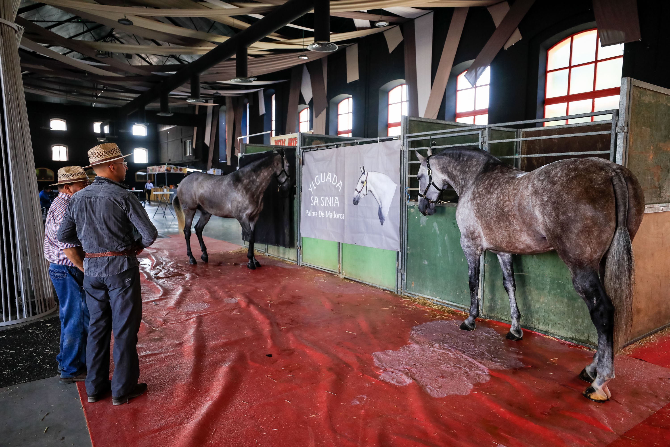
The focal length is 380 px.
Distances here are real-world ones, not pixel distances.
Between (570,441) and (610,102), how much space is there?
5974 mm

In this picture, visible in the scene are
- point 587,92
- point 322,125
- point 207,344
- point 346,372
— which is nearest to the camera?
point 346,372

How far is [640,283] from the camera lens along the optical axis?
3.22 metres

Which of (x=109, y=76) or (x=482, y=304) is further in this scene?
(x=109, y=76)

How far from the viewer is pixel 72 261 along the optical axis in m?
2.38

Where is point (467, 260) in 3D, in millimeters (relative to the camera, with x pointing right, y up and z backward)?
(1238, -342, -3574)

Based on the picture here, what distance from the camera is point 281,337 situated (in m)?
3.41

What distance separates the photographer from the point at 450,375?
2676 millimetres

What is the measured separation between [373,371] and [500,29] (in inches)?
271

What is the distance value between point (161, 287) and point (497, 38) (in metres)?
7.09

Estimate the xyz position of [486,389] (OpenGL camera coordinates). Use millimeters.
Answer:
(983, -1076, -2494)

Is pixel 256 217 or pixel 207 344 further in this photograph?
pixel 256 217

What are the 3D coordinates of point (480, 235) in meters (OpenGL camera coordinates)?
(1.28, -0.11, -3.37)

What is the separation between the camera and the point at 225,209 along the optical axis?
6.50 metres

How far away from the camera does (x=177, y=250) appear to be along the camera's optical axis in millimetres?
7703

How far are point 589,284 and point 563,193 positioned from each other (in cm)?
60

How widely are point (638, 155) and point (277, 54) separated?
900 cm

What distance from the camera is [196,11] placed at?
7.12 metres

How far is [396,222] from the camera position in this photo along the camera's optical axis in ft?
15.0

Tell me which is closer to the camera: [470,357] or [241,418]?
[241,418]

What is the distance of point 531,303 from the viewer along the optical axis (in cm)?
352

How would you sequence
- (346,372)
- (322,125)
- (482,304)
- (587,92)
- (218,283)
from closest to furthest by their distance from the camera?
(346,372), (482,304), (218,283), (587,92), (322,125)

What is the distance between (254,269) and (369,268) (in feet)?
6.55
